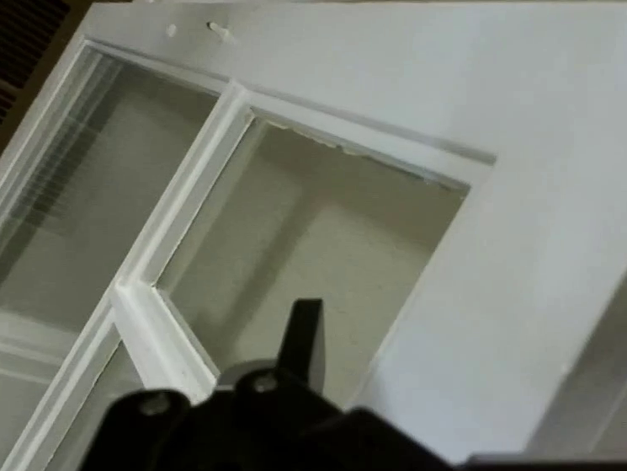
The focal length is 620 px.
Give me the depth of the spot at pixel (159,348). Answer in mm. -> 292 mm
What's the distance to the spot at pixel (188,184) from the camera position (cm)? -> 36 cm
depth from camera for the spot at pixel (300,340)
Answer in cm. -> 14 cm
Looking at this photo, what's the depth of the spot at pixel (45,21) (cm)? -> 92 cm
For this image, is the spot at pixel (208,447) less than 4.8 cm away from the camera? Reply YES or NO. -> NO
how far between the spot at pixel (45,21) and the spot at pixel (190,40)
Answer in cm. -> 57 cm
